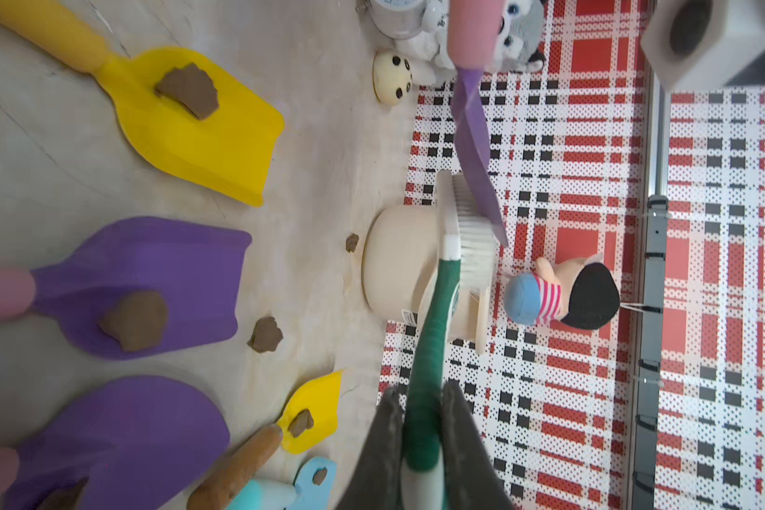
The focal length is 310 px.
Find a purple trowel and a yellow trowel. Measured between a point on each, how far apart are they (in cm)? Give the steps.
Purple trowel: pixel (176, 258), depth ≈ 18.1 cm
Yellow trowel: pixel (213, 152), depth ≈ 19.7 cm
Difference across the image ≈ 6.3 cm
Depth difference = 19.7 - 18.1 = 1.6 cm
Straight-line distance = sqrt(difference across the image^2 + depth difference^2) = sqrt(6.3^2 + 1.6^2) = 6.5 cm
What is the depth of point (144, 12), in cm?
16.3
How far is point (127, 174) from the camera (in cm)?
16.2
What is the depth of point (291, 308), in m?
0.306
